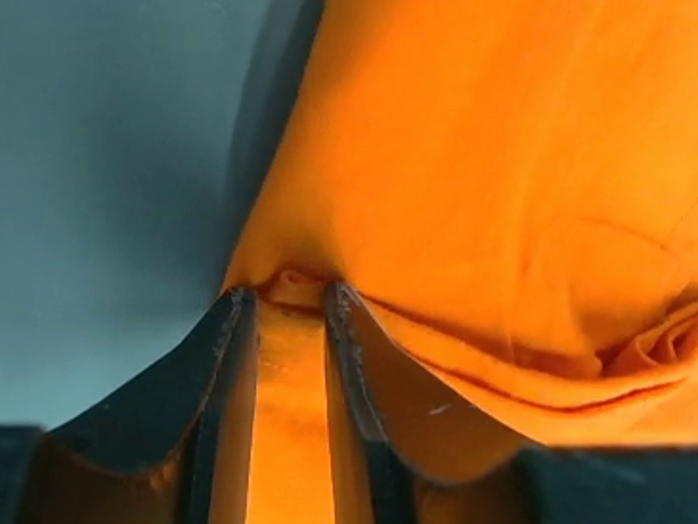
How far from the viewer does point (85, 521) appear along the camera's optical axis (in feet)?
0.139

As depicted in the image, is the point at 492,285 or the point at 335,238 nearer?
the point at 335,238

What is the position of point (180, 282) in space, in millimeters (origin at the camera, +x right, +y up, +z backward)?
(-32, -4, -142)

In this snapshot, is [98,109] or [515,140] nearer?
[98,109]

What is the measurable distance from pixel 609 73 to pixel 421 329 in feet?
0.214

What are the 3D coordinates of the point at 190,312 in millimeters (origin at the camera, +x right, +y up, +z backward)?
(-32, -10, -147)

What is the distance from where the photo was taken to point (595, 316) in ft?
0.626

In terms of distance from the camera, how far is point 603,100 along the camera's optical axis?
15.6 centimetres

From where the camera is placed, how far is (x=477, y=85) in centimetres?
13.6

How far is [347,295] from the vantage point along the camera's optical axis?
0.453 feet

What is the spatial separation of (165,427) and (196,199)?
0.205 feet

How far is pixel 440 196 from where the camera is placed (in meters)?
0.147

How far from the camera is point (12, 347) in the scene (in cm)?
13.1

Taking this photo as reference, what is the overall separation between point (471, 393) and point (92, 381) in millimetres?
85

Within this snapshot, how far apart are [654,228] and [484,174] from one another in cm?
6.4

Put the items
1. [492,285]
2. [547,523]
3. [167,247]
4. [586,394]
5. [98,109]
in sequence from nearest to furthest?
[547,523]
[98,109]
[167,247]
[492,285]
[586,394]

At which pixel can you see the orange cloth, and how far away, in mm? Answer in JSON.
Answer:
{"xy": [580, 90], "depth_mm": 150}

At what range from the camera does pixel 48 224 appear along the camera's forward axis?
0.122m
